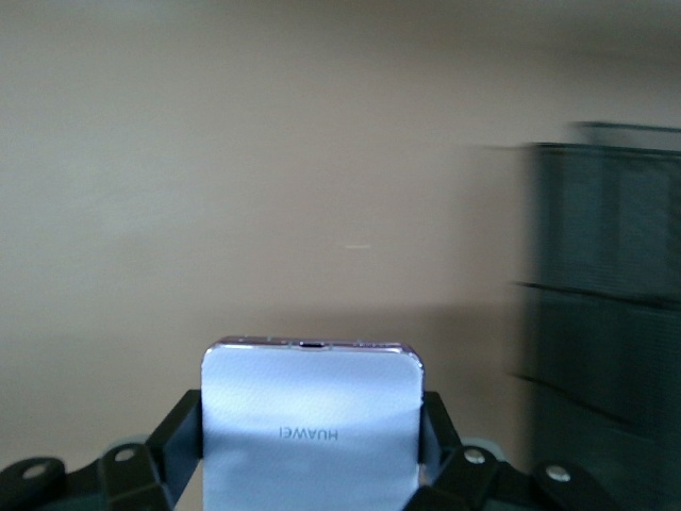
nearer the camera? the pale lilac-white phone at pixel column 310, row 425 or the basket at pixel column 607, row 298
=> the pale lilac-white phone
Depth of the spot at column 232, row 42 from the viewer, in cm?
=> ~35.0 cm
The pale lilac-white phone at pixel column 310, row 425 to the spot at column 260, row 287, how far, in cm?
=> ~23.1 cm
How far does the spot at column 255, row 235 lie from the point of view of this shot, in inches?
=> ~14.0 in
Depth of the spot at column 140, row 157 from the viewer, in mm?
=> ~337 mm
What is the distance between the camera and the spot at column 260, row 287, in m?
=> ~0.356 m
